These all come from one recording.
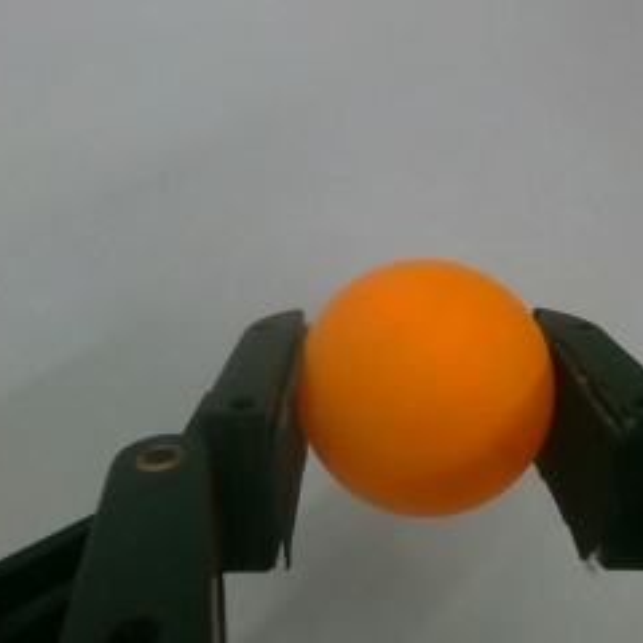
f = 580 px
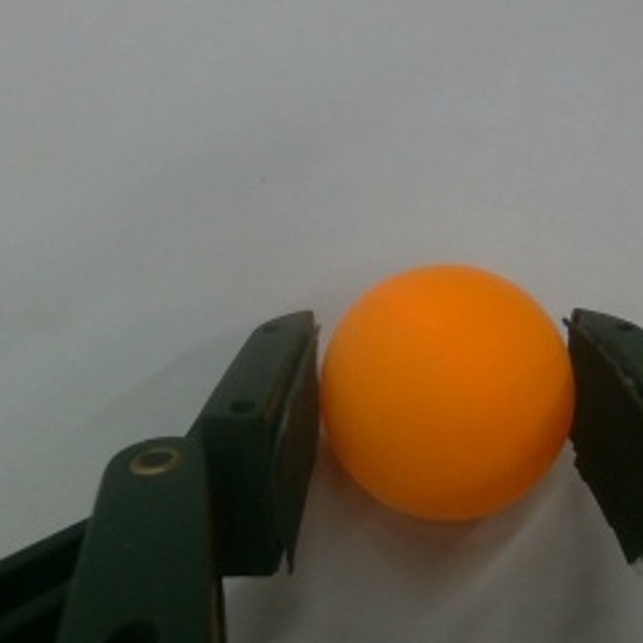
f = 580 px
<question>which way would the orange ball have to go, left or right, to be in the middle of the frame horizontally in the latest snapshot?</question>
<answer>left</answer>
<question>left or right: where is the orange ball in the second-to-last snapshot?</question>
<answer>right</answer>
